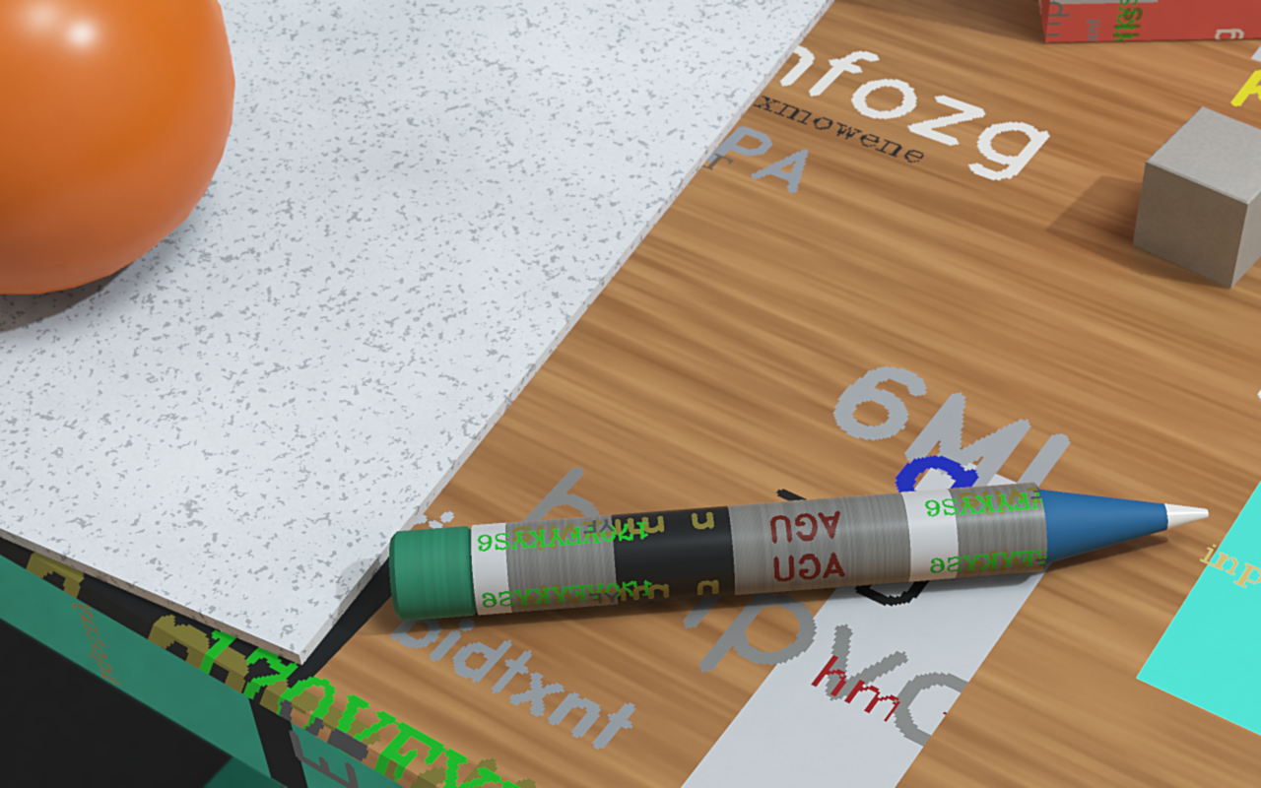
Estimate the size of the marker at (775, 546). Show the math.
Actual size ≈ 13.8 cm
Edge pixels: (390, 576), (1207, 513)
Size in the image = √((1207 - 390)² + (576 - 513)²) = 819 px
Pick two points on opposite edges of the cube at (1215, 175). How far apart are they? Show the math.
Actual size ≈ 3.0 cm
Edge pixels: (1180, 265), (1237, 121)
Size in the image = √((1237 - 1180)² + (265 - 121)²) = 155 px
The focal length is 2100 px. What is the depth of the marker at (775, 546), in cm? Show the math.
Distance = focal length · actual size / size in the image = 2100 · 13.8 / 819 = 35.4 cm
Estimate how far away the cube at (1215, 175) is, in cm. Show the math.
Distance = focal length · actual size / size in the image = 2100 · 3.0 / 155 = 40.6 cm
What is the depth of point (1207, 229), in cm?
40.2
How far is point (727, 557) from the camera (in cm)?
34.7
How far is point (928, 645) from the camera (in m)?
0.348
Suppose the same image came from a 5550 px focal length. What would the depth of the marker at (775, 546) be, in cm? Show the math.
Distance = focal length · actual size / size in the image = 5550 · 13.8 / 819 = 93.5 cm
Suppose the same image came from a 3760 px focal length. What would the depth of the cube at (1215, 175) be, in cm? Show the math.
Distance = focal length · actual size / size in the image = 3760 · 3.0 / 155 = 72.8 cm
